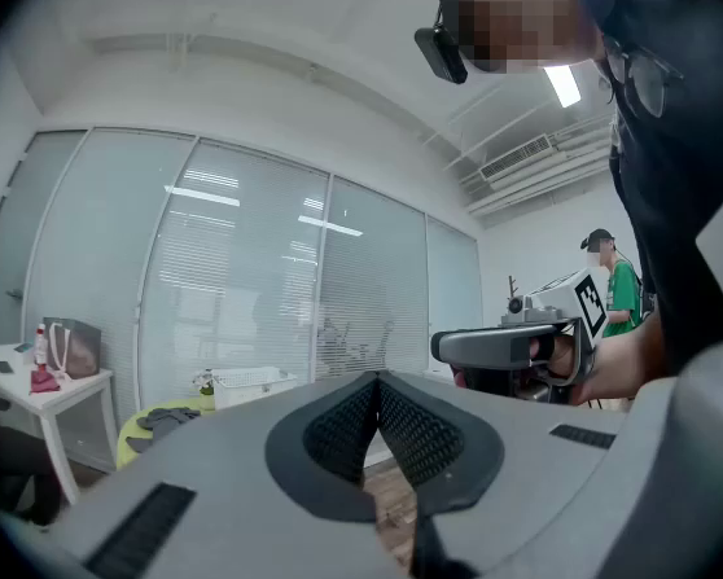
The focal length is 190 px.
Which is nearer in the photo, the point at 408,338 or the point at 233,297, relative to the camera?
the point at 233,297

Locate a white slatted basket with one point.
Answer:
(252, 384)

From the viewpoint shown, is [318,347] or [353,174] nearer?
[318,347]

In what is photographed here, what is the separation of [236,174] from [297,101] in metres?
1.06

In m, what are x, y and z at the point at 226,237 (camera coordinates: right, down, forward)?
(-0.870, -0.319, 1.099)

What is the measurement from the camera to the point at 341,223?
1496 mm

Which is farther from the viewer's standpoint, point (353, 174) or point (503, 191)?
point (503, 191)

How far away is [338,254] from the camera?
1.46 meters

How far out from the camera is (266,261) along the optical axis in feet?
3.98

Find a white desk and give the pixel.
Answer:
(40, 395)

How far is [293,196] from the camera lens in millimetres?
1338

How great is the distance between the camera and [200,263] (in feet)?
3.32

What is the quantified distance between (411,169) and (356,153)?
0.74m

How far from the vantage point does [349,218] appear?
5.043 feet

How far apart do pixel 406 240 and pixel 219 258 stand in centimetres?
153.8

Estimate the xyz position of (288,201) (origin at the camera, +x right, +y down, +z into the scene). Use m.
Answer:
(-0.545, -0.640, 1.316)

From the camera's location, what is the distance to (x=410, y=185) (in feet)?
6.41

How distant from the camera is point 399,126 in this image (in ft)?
6.63

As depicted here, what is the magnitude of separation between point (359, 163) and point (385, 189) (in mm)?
357
